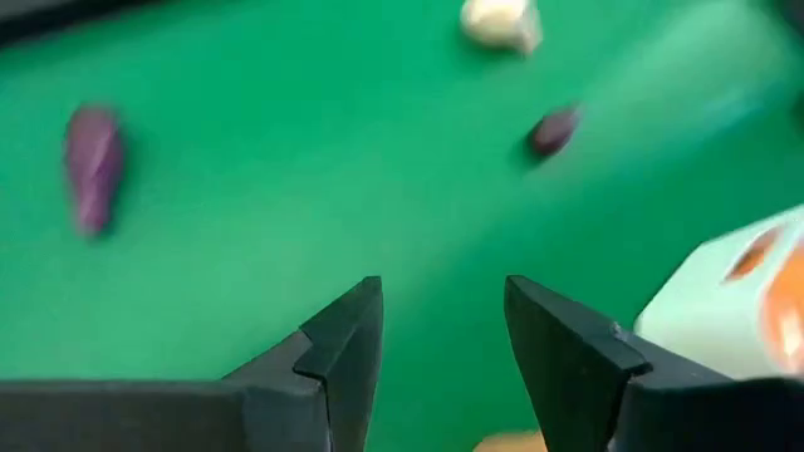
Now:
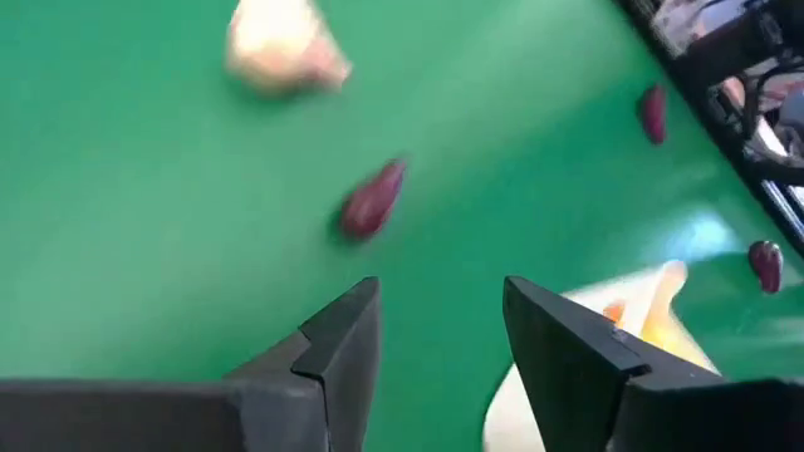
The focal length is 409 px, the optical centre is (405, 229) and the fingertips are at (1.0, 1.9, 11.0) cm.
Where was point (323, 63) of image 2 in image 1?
[527, 27]
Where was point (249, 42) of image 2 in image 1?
[481, 5]
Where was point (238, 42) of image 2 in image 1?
[474, 7]
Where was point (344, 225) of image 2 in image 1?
[532, 143]
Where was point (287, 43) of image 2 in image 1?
[509, 7]
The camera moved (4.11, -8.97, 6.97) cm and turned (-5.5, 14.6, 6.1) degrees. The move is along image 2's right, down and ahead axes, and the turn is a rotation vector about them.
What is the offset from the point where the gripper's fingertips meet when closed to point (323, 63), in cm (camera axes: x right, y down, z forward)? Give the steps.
In image 1: (527, 27)
Lens distortion: small
Corrected for the turn = (527, 27) rotated by (5.5, -14.6, -6.1) degrees = (399, -23)
Disparity in y = -23 − 63 = -86 px
Pixels from centre = -23 − 229 = -252 px
Depth = (focal length × move down − pixels from centre × move ahead) / disparity = (409 × (-8.97) − (-252) × 6.97) / (-86) = (-3668.73 − (-1756.44)) / (-86) = -1912.29 / (-86) = 22.2 cm
Right of the camera = (x − centre x) × depth / focal length = (323 − 405) × 22.2 / 409 = -4.5 cm
Down from the camera = (y − centre y) × depth / focal length = (63 − 229) × 22.2 / 409 = -9.0 cm
From the fingertips = (right, down, depth) − fingertips = (-4.5, -9.0, 22.2) − (1.0, 1.9, 11.0) = (-5.5, -10.9, 11.2) cm
Is that point where the fingertips would close? no
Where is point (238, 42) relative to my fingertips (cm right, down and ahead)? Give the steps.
In image 1: (474, 7)
Lens distortion: small
Corrected for the turn = (474, 7) rotated by (5.5, -14.6, -6.1) degrees = (343, -47)
Disparity in x = 343 − 238 = 105 px
Pixels from centre = 343 − 405 = -62 px
Depth = (focal length × move right − pixels from centre × move ahead) / disparity = (409 × 4.11 − (-62) × 6.97) / 105 = (1680.99 − (-432.14)) / 105 = 2113.13 / 105 = 20.1 cm
Right of the camera = (x − centre x) × depth / focal length = (238 − 405) × 20.1 / 409 = -8.2 cm
Down from the camera = (y − centre y) × depth / focal length = (42 − 229) × 20.1 / 409 = -9.2 cm
From the fingertips = (right, down, depth) − fingertips = (-8.2, -9.2, 20.1) − (1.0, 1.9, 11.0) = (-9.2, -11.1, 9.1) cm
Is that point where the fingertips would close? no
